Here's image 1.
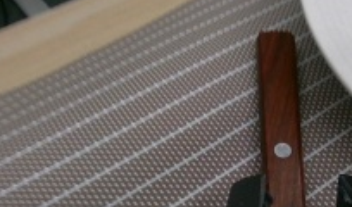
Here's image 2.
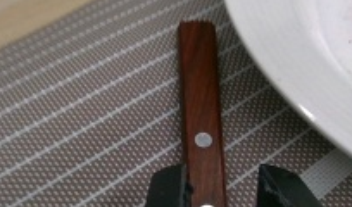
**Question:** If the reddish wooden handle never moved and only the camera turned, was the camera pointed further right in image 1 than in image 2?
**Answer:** no

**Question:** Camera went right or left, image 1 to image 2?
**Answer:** right

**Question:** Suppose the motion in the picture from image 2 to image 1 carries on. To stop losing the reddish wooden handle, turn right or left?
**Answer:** right

